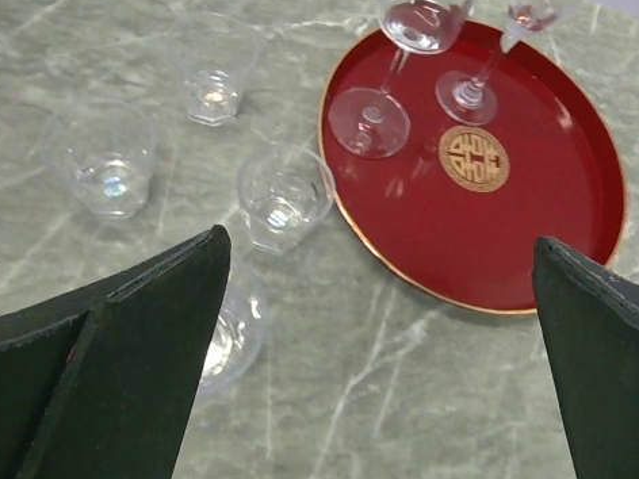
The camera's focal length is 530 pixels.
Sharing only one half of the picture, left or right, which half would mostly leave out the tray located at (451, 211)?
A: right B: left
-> B
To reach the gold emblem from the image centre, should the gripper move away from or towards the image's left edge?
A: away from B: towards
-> A
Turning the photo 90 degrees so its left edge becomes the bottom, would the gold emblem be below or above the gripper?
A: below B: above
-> B
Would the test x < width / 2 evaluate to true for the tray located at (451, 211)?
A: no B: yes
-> A
